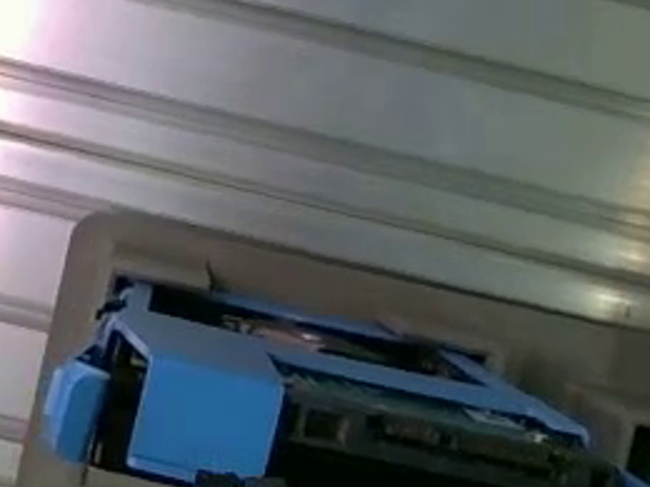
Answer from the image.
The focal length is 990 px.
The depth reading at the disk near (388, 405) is 21 centimeters.
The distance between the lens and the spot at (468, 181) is 36 centimeters.
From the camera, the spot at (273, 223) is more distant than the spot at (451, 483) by 15 centimeters.
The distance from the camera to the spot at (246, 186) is 35 centimeters.
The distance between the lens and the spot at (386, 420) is 20 centimeters.
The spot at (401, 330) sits 34 centimeters from the camera.
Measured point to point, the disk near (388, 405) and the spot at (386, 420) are 1 centimeter apart.
